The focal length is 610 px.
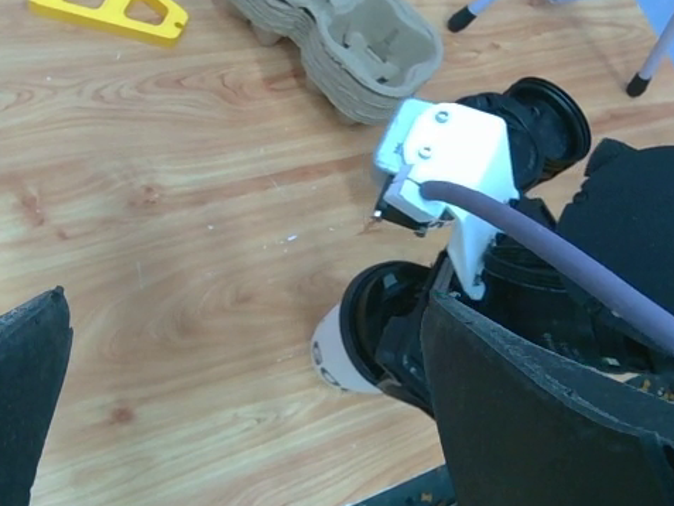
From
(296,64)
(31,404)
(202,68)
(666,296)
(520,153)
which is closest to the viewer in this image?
(31,404)

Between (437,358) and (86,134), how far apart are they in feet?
1.37

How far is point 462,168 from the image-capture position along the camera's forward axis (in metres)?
0.24

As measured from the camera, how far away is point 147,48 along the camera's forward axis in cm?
52.1

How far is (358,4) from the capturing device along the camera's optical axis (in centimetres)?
53.4

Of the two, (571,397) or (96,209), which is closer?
(571,397)

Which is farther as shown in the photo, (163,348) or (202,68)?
(202,68)

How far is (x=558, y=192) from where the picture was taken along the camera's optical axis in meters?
0.66

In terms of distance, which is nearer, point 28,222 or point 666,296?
point 666,296

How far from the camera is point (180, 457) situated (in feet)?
1.39

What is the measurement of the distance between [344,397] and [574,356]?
25.3 cm

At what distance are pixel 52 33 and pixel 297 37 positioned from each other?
21.2 cm

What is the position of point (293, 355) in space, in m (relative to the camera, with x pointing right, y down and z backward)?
(-0.036, 0.080, -0.484)

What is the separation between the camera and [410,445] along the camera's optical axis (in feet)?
1.64

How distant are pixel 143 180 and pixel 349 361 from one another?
8.88 inches

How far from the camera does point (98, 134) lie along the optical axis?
0.48 metres

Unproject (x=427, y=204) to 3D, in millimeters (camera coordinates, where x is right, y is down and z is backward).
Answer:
(34, -19, -244)

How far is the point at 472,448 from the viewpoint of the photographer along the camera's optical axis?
4.81 inches

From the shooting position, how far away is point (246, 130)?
53.4 cm

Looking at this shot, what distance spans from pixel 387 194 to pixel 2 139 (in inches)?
13.69

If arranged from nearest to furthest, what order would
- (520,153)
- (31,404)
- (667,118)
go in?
1. (31,404)
2. (520,153)
3. (667,118)

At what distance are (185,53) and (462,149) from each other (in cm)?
37.1

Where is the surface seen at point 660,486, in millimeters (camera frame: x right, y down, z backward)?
(34, 25, -70)
